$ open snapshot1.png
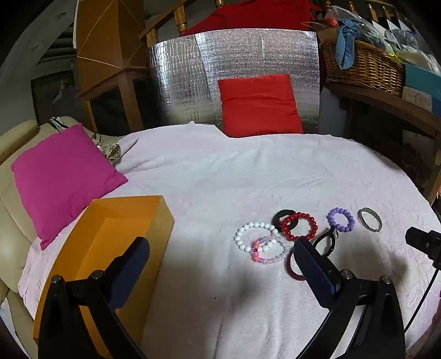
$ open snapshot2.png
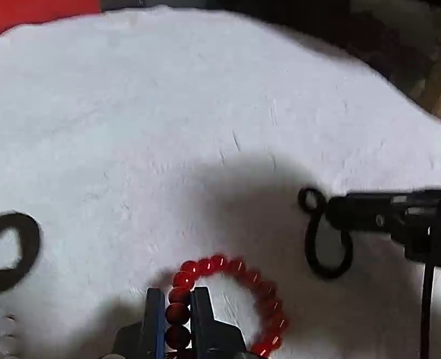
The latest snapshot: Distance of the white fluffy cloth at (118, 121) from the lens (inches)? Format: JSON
{"estimate_in": 9.8}

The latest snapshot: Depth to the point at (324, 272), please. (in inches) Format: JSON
{"estimate_in": 6.9}

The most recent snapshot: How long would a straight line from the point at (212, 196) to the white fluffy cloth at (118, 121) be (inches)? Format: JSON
{"estimate_in": 4.0}

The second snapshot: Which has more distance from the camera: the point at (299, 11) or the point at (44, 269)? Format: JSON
{"estimate": "point at (299, 11)"}

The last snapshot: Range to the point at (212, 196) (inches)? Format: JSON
{"estimate_in": 8.1}

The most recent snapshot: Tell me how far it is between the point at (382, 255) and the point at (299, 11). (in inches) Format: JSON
{"estimate_in": 33.9}

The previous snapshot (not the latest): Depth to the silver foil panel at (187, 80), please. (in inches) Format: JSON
{"estimate_in": 33.3}

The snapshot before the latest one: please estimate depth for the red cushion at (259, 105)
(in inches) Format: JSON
{"estimate_in": 29.7}

